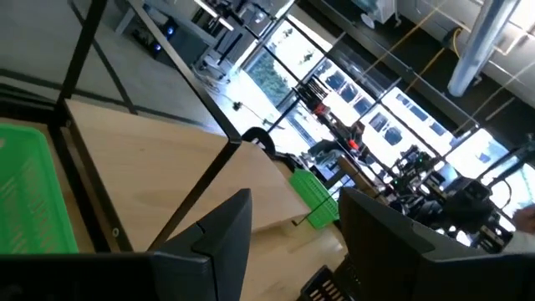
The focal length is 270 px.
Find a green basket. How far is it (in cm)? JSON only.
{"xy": [305, 183], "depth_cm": 64.8}
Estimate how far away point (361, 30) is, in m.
3.594
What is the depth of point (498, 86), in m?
3.147
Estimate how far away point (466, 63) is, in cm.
290.7
